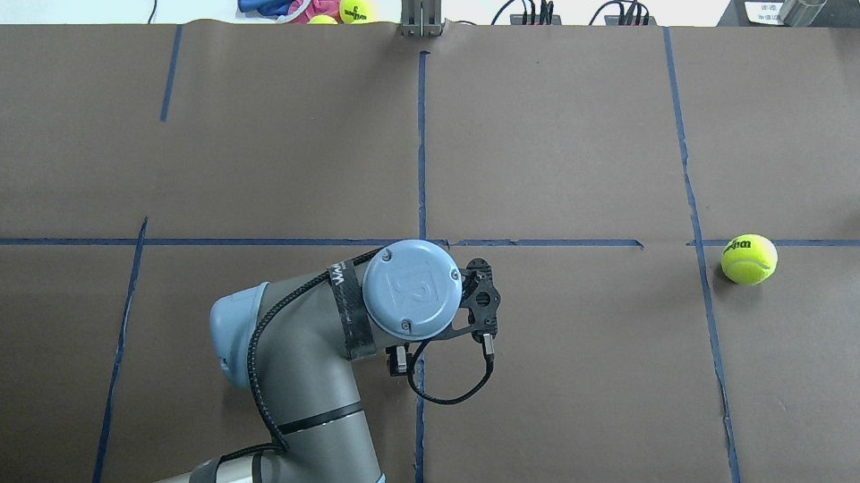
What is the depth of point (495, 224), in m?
0.903
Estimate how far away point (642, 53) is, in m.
1.025
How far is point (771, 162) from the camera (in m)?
0.946
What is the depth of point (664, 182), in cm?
93.7
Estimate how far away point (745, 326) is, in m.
0.855
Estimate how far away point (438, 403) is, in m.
0.817
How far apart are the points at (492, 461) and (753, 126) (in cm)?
66.3
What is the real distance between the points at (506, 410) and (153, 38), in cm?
82.6
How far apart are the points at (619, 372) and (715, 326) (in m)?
0.154
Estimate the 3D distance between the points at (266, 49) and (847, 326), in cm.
96.6
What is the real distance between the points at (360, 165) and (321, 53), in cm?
22.8
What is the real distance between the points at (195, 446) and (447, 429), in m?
0.319
